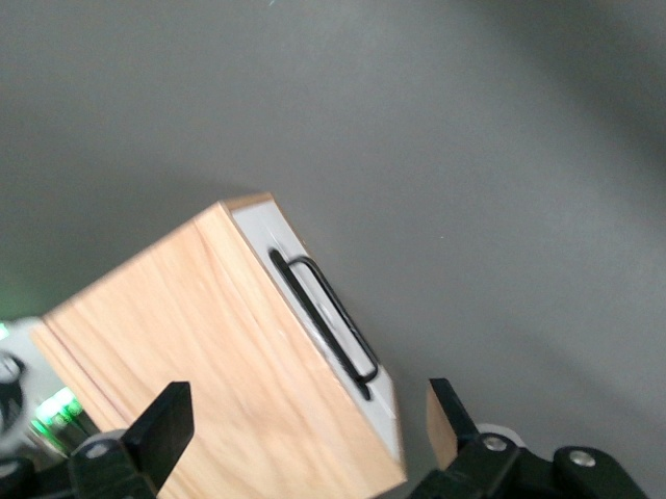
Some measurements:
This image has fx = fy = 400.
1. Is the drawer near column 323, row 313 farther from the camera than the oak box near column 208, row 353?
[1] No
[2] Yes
2
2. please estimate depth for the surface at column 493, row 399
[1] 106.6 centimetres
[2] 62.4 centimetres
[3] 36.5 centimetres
2
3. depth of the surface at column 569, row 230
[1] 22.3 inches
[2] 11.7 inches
1
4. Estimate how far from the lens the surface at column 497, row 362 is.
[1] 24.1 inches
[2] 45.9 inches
1
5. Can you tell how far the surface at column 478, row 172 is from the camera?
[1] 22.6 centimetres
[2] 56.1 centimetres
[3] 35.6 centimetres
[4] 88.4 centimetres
2
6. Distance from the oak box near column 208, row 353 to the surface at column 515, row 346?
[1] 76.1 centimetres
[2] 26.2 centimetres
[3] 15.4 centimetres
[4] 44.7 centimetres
4
